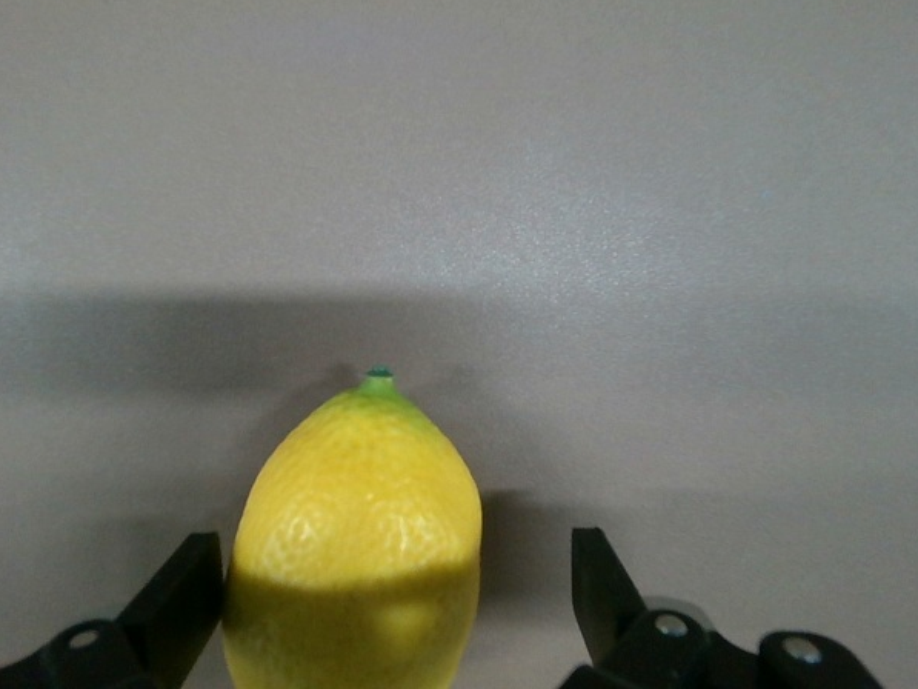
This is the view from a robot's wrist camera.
Point to the lemon.
Answer:
(354,542)
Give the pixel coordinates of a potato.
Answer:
not in the image
